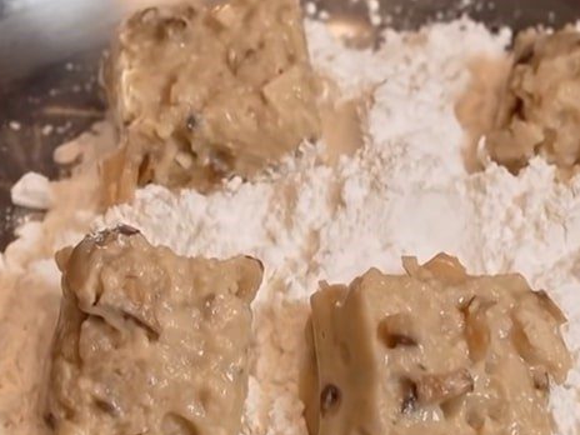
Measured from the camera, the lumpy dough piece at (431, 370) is 13.9in away.
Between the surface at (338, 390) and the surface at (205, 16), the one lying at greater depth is the surface at (205, 16).
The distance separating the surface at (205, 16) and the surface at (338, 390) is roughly 3.9in.
